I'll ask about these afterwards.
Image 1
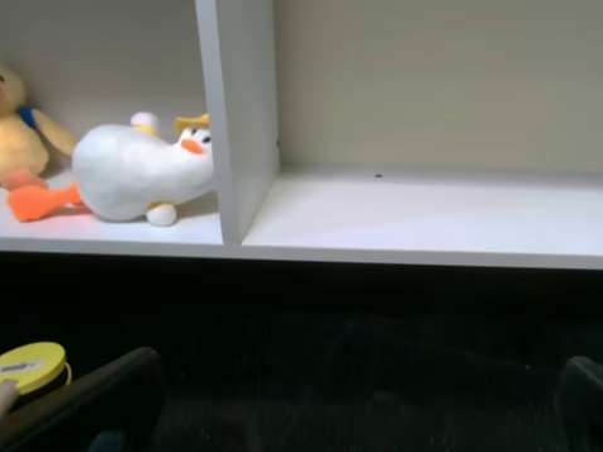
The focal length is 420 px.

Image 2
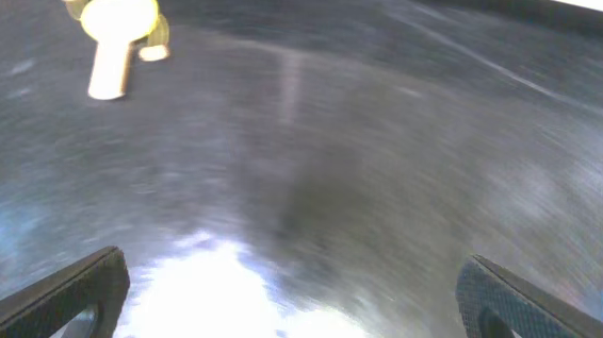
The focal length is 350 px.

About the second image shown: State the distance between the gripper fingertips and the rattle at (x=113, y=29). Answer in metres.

Approximately 0.297 m

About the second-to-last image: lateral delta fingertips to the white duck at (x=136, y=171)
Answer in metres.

Left by 0.180 m

